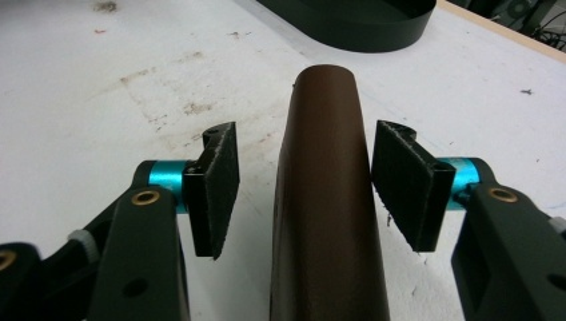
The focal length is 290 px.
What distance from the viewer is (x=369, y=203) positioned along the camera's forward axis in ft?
0.302

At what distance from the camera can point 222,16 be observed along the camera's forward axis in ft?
1.052

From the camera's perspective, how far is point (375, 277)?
7.8 centimetres

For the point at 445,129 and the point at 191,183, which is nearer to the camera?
the point at 191,183

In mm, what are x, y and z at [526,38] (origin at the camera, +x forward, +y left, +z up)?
(329, -278, 139)

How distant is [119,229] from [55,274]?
1.7 cm

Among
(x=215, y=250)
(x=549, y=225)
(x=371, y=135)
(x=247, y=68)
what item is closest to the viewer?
(x=549, y=225)

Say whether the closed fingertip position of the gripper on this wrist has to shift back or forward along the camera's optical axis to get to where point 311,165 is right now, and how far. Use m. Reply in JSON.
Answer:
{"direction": "back", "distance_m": 0.017}

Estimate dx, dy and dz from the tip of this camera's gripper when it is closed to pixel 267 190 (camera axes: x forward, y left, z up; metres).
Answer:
(0.069, 0.018, -0.012)

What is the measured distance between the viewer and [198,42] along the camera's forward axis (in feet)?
0.938

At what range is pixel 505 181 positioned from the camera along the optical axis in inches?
7.58

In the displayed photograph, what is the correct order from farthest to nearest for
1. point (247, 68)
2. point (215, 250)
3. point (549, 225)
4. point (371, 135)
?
point (247, 68) → point (371, 135) → point (215, 250) → point (549, 225)

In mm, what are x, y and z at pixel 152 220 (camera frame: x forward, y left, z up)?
(65, 29, -13)

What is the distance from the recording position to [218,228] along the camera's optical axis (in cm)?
8.8

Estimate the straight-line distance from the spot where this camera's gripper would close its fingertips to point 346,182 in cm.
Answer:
2.4

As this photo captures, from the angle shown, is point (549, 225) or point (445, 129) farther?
point (445, 129)

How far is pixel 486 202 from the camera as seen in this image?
70 millimetres

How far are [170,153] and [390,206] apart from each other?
15.0 cm

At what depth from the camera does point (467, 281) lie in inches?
2.88

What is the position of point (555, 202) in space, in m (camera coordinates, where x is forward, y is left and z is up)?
(0.183, -0.173, -0.027)

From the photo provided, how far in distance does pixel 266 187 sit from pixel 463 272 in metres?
0.122

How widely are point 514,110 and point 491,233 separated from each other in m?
0.236

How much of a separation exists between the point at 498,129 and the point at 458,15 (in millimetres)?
200

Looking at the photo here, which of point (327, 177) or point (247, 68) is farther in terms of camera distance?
point (247, 68)

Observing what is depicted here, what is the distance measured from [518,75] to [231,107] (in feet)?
0.880

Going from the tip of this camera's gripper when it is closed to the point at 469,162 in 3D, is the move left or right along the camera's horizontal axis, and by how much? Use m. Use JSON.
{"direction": "right", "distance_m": 0.046}

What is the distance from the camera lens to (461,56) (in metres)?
0.288
